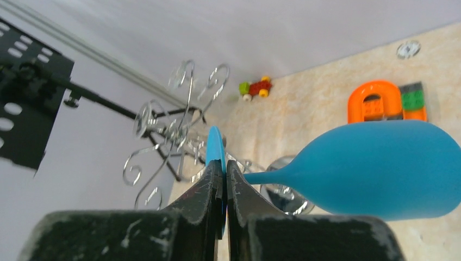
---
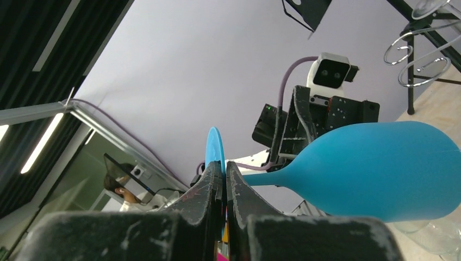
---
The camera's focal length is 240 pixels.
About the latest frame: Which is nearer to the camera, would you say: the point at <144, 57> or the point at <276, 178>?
the point at <276, 178>
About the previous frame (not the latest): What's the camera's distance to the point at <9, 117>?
0.382 m
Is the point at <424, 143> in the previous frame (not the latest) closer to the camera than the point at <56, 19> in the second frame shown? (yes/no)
yes
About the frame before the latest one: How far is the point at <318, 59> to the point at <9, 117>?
0.662 m
